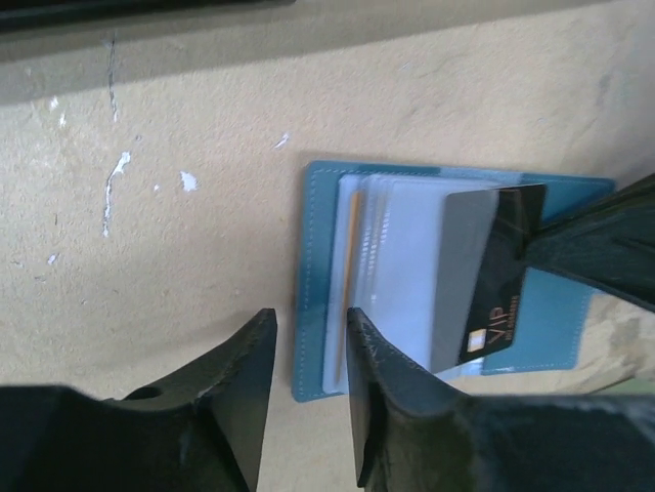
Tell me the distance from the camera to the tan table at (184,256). roughly 14.9 cm
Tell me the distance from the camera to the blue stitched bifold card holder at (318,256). roughly 15.7 cm
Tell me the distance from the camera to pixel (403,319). roughly 16.9 cm
